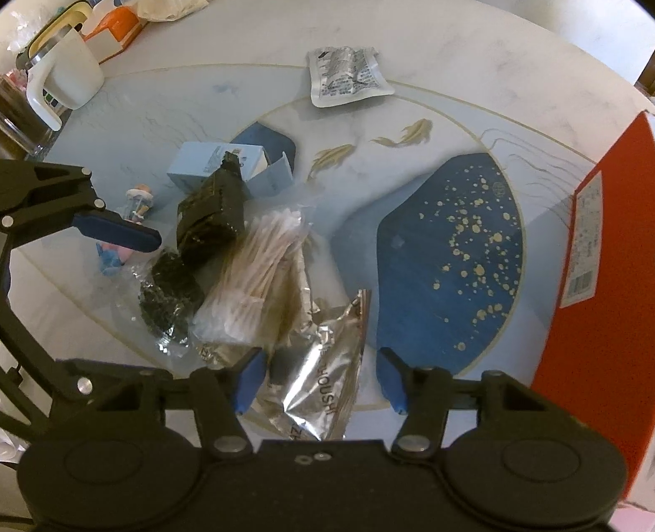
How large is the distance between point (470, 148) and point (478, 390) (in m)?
0.162

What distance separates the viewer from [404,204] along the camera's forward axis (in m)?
0.178

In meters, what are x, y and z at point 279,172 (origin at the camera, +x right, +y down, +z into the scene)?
(-0.031, -0.060, 0.192)

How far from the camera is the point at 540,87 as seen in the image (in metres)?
0.183

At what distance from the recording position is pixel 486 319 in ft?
0.488

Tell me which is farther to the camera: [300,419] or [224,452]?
[300,419]

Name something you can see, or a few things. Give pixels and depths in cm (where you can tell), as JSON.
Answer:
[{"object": "silver foil pouch", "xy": [326, 372]}, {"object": "white jug", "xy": [67, 80]}, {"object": "small figurine", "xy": [138, 201], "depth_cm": 22.2}]

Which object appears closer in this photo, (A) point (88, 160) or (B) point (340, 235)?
(B) point (340, 235)

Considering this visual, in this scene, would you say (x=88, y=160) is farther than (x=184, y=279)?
Yes

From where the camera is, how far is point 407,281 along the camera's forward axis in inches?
6.48

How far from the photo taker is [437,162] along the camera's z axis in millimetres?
181

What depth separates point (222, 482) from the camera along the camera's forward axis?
0.042 meters

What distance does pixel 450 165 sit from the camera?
0.587ft

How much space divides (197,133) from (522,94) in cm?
27.4

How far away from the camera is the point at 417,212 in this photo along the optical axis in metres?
0.175

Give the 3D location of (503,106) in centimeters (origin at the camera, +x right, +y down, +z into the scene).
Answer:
(13.1, -12.2, 18.4)

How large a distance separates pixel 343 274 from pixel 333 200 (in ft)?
0.157

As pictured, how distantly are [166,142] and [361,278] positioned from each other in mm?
222
